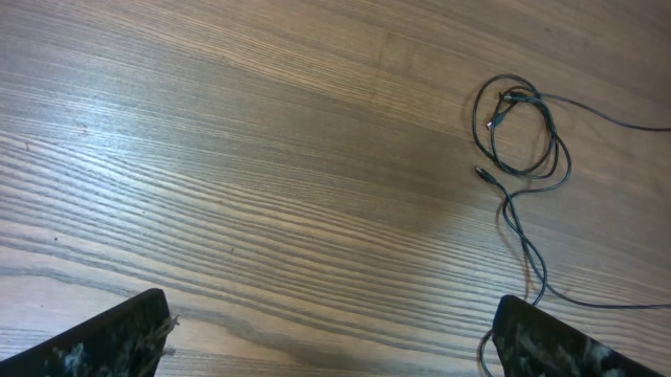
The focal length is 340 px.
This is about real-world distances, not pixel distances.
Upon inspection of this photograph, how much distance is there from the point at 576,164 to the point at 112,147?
1.749 ft

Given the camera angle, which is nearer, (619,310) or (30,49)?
(30,49)

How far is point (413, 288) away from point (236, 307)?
0.587 ft

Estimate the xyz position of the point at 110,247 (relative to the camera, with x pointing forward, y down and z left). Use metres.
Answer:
(0.292, 0.050, 0.195)

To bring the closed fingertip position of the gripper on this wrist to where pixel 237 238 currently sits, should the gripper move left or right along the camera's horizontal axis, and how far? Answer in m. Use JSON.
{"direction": "left", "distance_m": 0.092}

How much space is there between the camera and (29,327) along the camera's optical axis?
269 millimetres

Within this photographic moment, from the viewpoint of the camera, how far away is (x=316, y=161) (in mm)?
350

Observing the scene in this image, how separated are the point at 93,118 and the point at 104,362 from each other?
305mm

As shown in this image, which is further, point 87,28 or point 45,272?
point 87,28

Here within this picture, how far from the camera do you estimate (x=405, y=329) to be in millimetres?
349

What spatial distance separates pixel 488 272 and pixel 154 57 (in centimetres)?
41.5

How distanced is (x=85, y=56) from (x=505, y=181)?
0.46m

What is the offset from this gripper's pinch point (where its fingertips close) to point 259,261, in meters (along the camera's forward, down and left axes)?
(0.226, 0.034, 0.072)

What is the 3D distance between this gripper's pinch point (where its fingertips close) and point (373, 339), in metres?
0.27

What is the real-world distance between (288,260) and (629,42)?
591 mm

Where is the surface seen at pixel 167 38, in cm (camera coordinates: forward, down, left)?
(33.0, -14.8, 16.6)

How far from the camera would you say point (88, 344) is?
65 millimetres

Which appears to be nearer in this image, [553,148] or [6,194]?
[6,194]

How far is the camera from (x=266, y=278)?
32.1 cm

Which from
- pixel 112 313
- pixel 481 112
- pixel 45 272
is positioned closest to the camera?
pixel 112 313

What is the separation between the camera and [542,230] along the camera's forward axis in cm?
41.1

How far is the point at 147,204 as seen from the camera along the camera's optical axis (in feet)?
1.00

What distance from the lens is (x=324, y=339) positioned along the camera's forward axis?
1.071ft

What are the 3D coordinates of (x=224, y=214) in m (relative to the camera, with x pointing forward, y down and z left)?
(0.320, 0.023, 0.105)

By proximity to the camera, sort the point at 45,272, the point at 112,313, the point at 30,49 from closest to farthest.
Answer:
the point at 112,313
the point at 45,272
the point at 30,49

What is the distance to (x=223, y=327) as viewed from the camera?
30.5 cm

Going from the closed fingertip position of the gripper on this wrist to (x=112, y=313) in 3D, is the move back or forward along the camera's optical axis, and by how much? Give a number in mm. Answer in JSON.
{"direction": "back", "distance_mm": 21}
